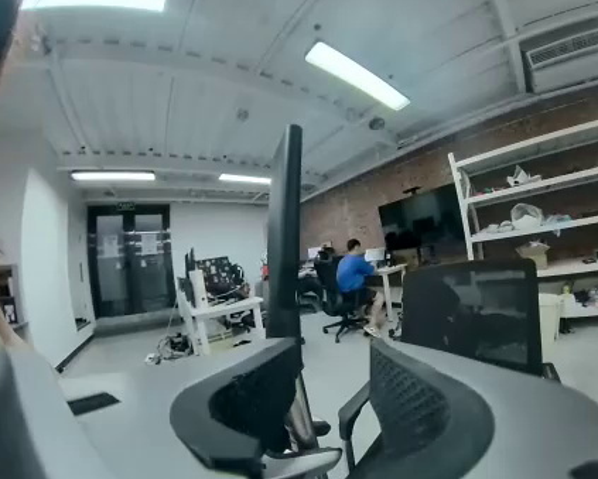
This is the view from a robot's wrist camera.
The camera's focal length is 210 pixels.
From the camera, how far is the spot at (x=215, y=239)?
557.9 cm, roughly.

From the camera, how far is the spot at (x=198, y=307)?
181.9 cm, roughly.

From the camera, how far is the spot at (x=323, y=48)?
131.3 cm, roughly.

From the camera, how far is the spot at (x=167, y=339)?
306.7 cm, roughly.

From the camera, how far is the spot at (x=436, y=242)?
252.9 cm, roughly.

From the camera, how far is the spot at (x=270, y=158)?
408.2 cm, roughly.

